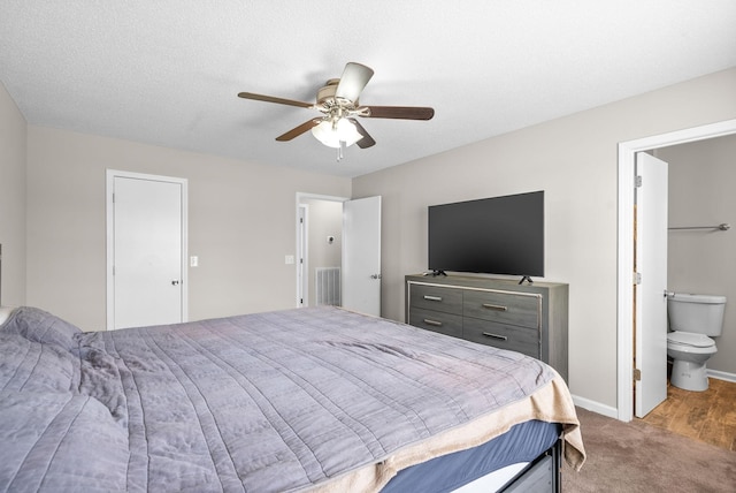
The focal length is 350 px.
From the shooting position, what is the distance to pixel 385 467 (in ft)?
3.04

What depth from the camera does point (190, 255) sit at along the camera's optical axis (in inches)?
156

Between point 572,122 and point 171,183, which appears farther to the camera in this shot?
point 171,183

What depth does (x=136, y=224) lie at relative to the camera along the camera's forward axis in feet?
12.0

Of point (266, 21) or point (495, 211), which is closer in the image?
point (266, 21)

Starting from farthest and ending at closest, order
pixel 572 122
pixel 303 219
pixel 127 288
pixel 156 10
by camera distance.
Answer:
1. pixel 303 219
2. pixel 127 288
3. pixel 572 122
4. pixel 156 10

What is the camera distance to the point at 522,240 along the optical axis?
3010mm

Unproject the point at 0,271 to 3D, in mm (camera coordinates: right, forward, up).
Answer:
(-2514, 2385, -169)

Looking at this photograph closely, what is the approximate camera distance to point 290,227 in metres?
4.70

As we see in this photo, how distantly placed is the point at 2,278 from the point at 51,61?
1513 millimetres

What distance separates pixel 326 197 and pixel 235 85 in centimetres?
274

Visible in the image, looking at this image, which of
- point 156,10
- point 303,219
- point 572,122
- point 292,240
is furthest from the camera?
point 303,219

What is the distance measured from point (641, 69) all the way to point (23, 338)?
3.53 meters

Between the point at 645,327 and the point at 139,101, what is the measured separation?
167 inches

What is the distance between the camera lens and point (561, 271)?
2.97m

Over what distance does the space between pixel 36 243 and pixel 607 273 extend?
4.90 metres

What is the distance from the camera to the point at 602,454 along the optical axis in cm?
217

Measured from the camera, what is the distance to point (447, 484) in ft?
3.66

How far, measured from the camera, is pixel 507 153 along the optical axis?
11.0ft

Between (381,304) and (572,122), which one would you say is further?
(381,304)

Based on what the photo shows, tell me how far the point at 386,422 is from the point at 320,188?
429 centimetres

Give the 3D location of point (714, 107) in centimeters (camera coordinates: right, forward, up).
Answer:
(224, 225, 90)

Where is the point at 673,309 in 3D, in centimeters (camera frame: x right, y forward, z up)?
(310, 354, -64)
